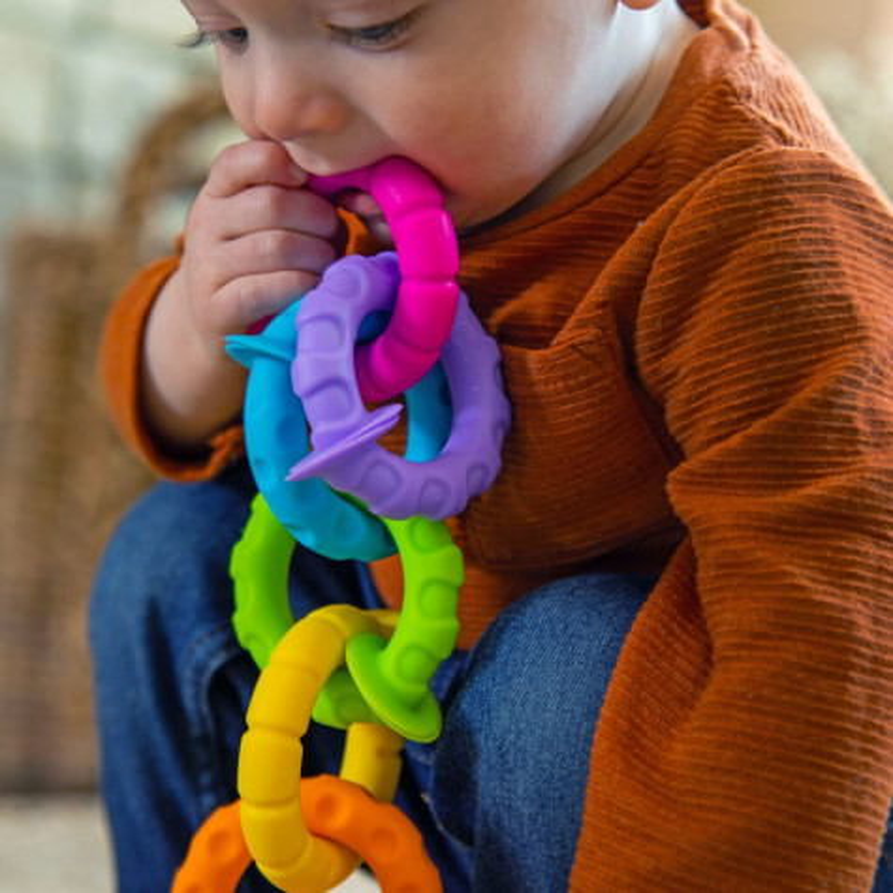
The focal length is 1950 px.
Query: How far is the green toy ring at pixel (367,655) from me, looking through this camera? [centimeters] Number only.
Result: 57.3
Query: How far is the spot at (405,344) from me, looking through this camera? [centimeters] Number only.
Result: 57.2
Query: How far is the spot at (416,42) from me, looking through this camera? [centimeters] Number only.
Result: 54.5
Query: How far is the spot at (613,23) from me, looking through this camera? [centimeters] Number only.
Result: 58.5
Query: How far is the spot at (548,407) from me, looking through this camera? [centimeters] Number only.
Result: 59.2
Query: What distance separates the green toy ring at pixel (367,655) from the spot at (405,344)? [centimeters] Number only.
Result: 9.2
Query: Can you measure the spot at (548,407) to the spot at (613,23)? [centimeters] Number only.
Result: 11.6
